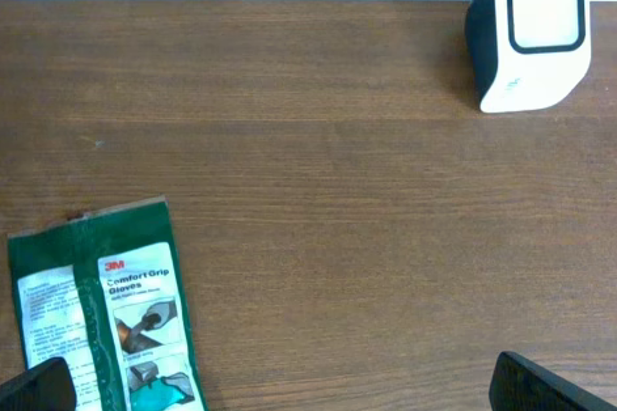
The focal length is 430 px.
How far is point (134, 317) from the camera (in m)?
0.347
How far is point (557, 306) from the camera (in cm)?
38.6
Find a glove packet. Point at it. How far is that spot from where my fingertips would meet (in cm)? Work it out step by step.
Where the fingertips would meet: pixel (281, 380), depth ≈ 9.5 cm
Glove packet: pixel (114, 347), depth ≈ 34.0 cm
Forward = object depth - fingertip depth = 34.0 - 9.5 = 24.5 cm
Right of the fingertips ≈ -13.7 cm
Down from the fingertips ≈ 6.1 cm
Distance = √(forward² + right² + down²) = √(24.5² + (-13.7)² + 6.1²) = 28.7 cm
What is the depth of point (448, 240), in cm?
39.7
